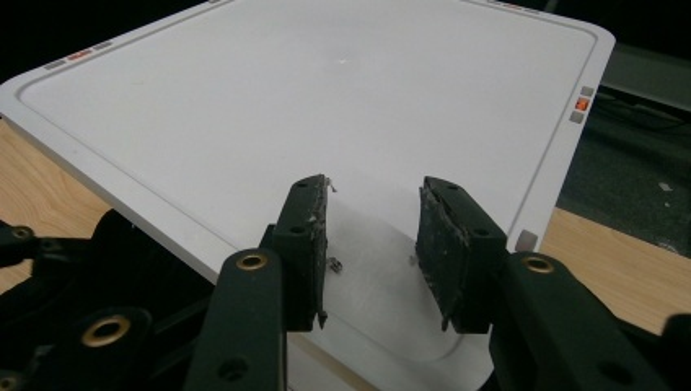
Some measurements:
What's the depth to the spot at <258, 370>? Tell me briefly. From the viewpoint of this photo, the spot at <258, 370> is 4.7 cm away.
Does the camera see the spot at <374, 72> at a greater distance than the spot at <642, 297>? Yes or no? No.
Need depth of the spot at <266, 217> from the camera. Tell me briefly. The estimated depth of the spot at <266, 217> from the camera is 14.3 cm.
